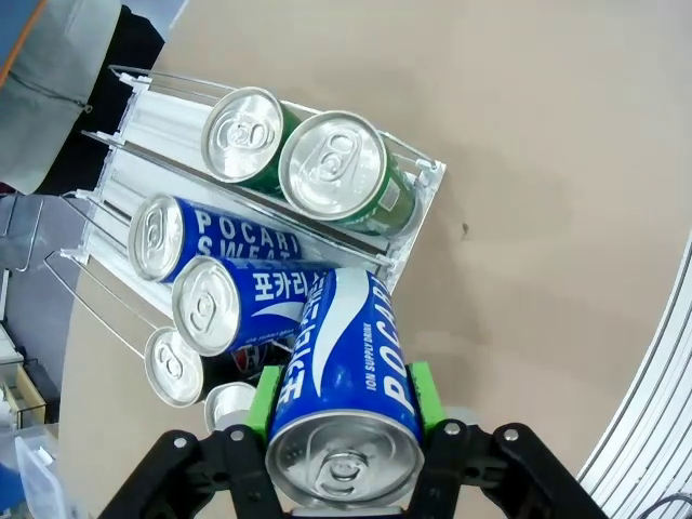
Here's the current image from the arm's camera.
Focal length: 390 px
### What's the distance to the dispenser @ column 163, row 115 from the camera position?
37.9cm, roughly.

### From the camera, how far is the blue pocari sweat can @ column 343, row 350?
Maybe 12.7cm.

### is the camera less than 20cm away from pixel column 114, row 138
No.

### Find the depth of pixel column 243, row 40.
Close to 35.7cm.

